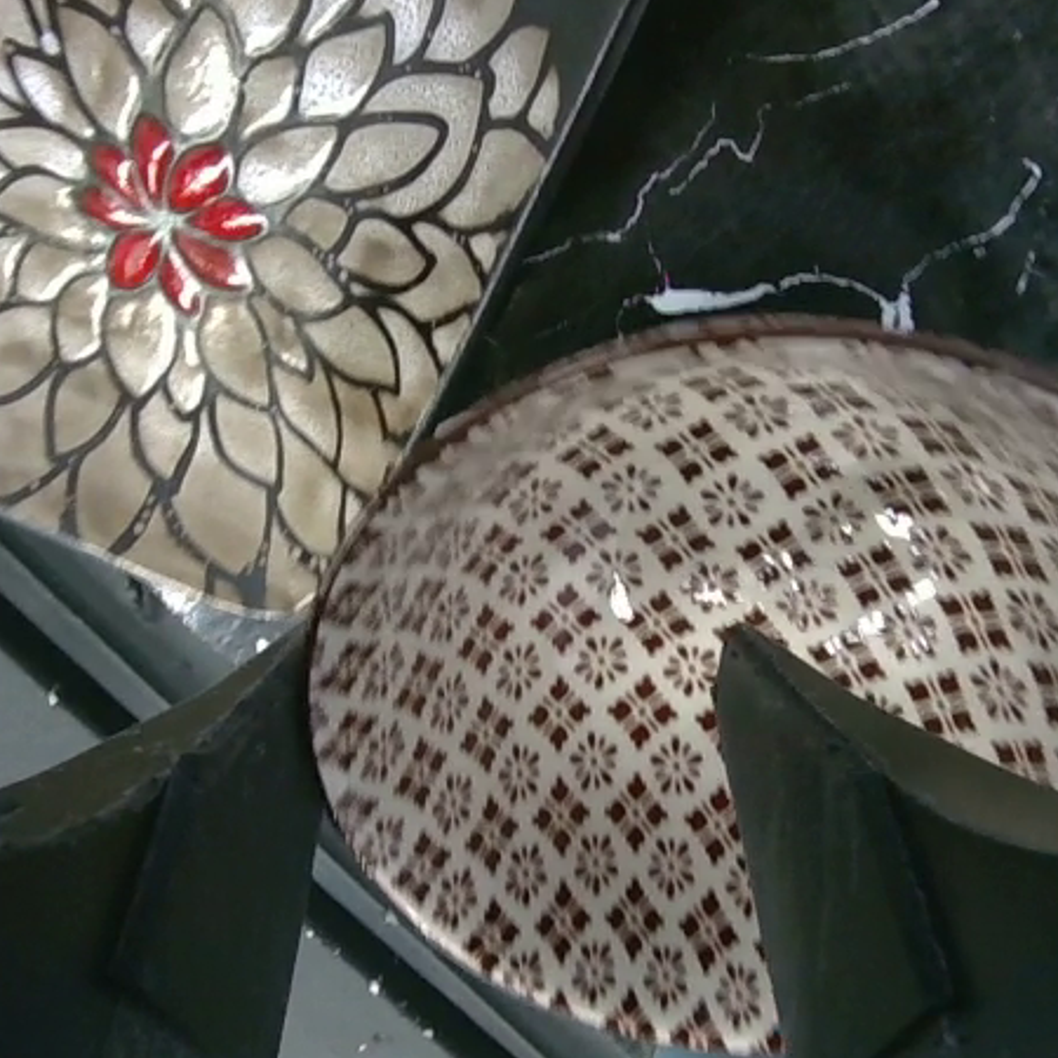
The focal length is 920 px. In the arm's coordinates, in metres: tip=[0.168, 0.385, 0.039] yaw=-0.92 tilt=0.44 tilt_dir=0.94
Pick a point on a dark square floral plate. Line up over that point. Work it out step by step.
Dark square floral plate: at (130, 226)
Going straight down, the gripper lands at: (532, 618)
Error right in the image ~ -0.064 m
Error up in the image ~ 0.061 m
Image right, in the arm's axes = (cos(yaw), sin(yaw)) = (cos(-0.92), sin(-0.92)) = (0.606, -0.796)
Image up, in the arm's axes = (-sin(yaw), cos(yaw)) = (0.796, 0.606)
Move = error right * image right + error up * image up = -0.064 * (0.606, -0.796) + 0.061 * (0.796, 0.606) = (0.010, 0.088) m
Goal = tip + move = (0.168, 0.385) + (0.010, 0.088) = (0.178, 0.473) m
Length of the move = sqrt(0.010**2 + 0.088**2) = 0.089 m
Lined up to begin with (within 0.02 m)? 0.089 >= 0.02, so no
